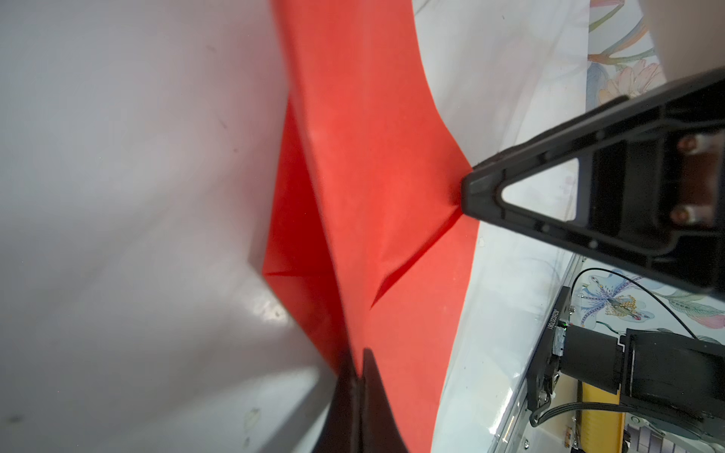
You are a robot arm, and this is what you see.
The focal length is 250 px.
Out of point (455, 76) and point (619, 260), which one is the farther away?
Point (455, 76) is further away.
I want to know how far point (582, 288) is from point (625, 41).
0.470 m
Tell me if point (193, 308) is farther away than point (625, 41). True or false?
false
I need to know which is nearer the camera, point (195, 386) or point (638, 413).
Point (195, 386), I think.
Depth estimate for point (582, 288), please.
About 0.594 m from the camera.
